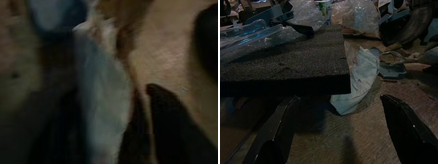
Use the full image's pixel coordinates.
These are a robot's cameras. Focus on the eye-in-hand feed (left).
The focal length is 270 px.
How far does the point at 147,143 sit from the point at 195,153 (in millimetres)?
20

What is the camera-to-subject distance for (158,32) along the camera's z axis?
0.14m

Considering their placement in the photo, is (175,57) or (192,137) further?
(175,57)

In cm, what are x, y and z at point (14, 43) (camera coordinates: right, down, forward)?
(-3.9, -1.6, 10.9)

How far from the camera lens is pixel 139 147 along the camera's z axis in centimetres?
9.7

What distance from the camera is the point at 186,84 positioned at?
13.7 centimetres

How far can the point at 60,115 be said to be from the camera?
0.262ft

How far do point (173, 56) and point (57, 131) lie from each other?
0.08 meters

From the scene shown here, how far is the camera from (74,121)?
85 millimetres

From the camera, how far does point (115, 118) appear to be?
8.9 centimetres

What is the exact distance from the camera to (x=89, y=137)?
0.280 feet

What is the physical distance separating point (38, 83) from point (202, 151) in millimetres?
65

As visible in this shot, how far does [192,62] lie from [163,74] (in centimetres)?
1.9

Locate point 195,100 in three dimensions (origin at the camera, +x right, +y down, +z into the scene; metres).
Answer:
(0.041, 0.009, 0.135)

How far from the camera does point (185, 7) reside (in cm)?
14.8

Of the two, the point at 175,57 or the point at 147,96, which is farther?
the point at 175,57

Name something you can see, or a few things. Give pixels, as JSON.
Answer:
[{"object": "scrap", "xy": [101, 100]}]
